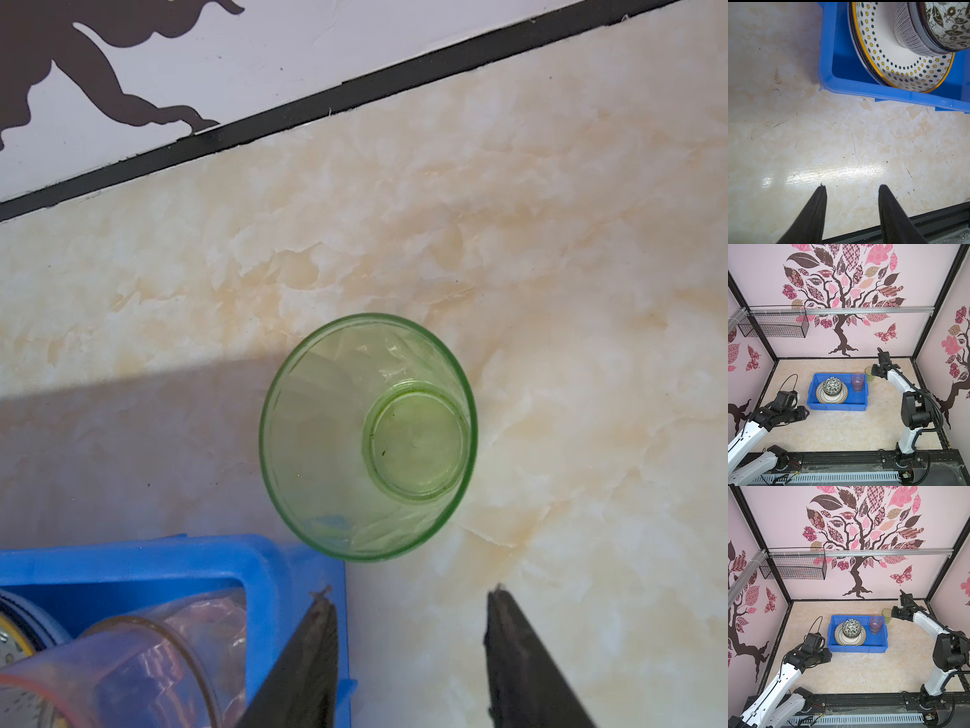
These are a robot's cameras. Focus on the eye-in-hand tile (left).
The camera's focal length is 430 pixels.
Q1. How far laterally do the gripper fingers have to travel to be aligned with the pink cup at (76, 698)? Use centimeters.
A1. Should be 8.8 cm to the left.

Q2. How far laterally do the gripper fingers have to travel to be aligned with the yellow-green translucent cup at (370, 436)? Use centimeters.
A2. Should be 1.9 cm to the left.

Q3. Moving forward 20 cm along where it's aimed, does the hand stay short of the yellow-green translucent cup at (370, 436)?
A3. no

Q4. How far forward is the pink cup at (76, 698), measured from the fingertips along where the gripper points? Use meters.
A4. 0.006 m along the approach axis.

